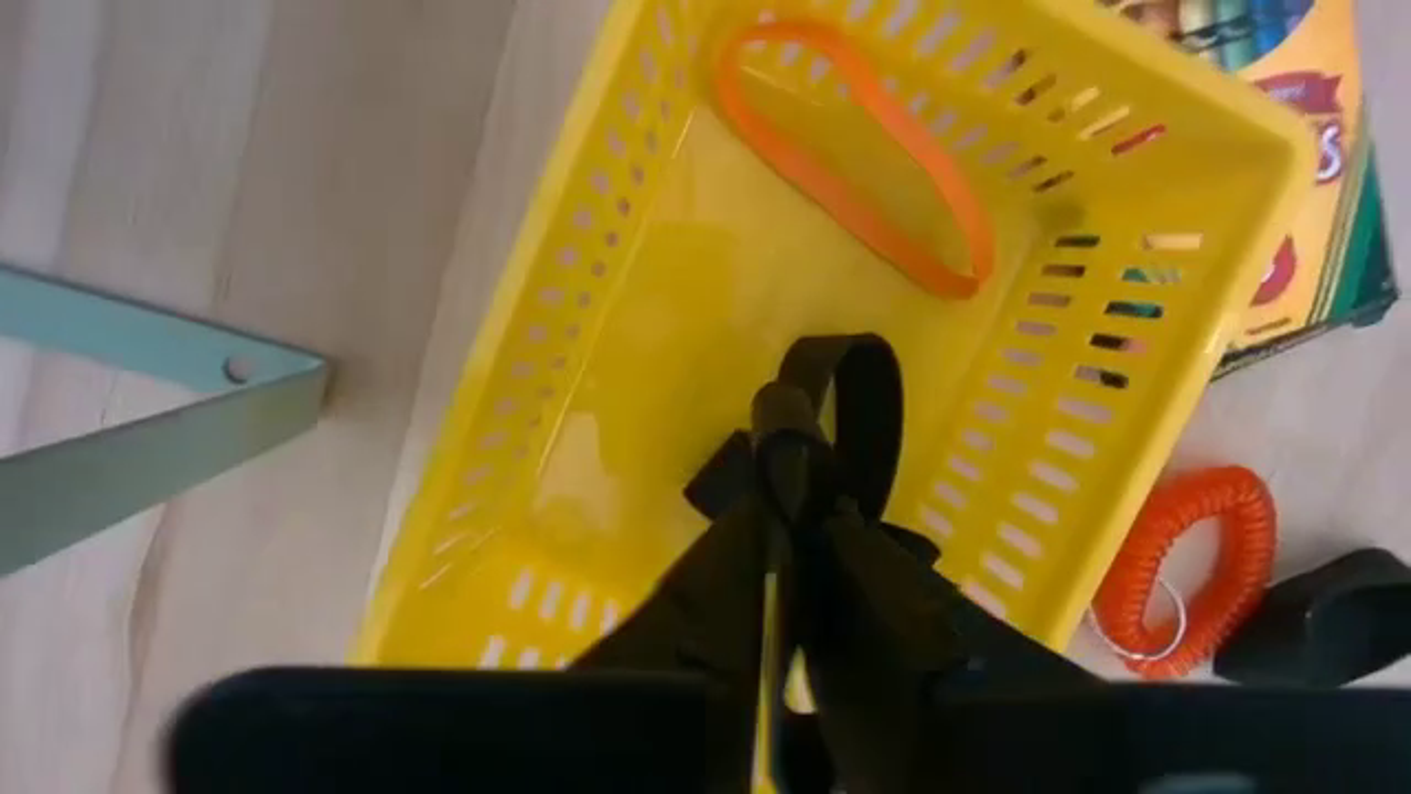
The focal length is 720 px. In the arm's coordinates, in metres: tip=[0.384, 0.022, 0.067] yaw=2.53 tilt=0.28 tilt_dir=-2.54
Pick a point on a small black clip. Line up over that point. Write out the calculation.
Small black clip: pixel (838, 409)
Where the gripper would land: (741, 477)
Gap right in the picture ~ 0.020 m
Gap up in the picture ~ 0.014 m
Picture right, in the arm's axes = (cos(yaw), sin(yaw)) = (cos(2.53), sin(2.53)) = (-0.819, 0.574)
Picture up, in the arm's axes = (-sin(yaw), cos(yaw)) = (-0.574, -0.819)
Move = gap right * picture right + gap up * picture up = 0.020 * (-0.819, 0.574) + 0.014 * (-0.574, -0.819) = (-0.024, 0.000) m
New position = tip + move = (0.384, 0.022) + (-0.024, 0.000) = (0.360, 0.022) m
Length of the move = sqrt((-0.024)**2 + 0.000**2) = 0.024 m
Lined up before moving (within 0.02 m)? 0.024 >= 0.02, so no
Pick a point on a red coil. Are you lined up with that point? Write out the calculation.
Red coil: pixel (1180, 561)
Where the gripper would land: (741, 477)
Gap right in the picture ~ 0.116 m
Gap up in the picture ~ -0.028 m
Picture right, in the arm's axes = (cos(yaw), sin(yaw)) = (cos(2.53), sin(2.53)) = (-0.819, 0.574)
Picture up, in the arm's axes = (-sin(yaw), cos(yaw)) = (-0.574, -0.819)
Move = gap right * picture right + gap up * picture up = 0.116 * (-0.819, 0.574) + (-0.028) * (-0.574, -0.819) = (-0.079, 0.090) m
New position = tip + move = (0.384, 0.022) + (-0.079, 0.090) = (0.305, 0.112) m
Length of the move = sqrt((-0.079)**2 + 0.090**2) = 0.120 m
Lined up (within 0.02 m)? 0.120 >= 0.02, so no
